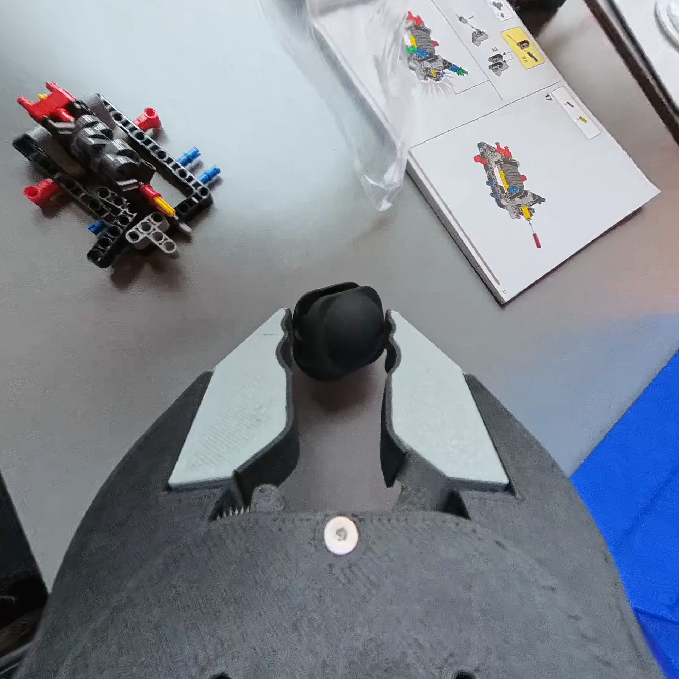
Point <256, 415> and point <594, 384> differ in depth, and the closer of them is point <256, 415>.
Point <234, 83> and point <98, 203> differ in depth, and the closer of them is point <98, 203>.
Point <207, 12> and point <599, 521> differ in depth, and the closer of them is point <599, 521>.
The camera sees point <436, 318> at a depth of 7.8 inches.
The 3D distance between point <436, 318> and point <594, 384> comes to 5.1 inches.
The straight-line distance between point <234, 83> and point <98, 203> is 5.0 inches.
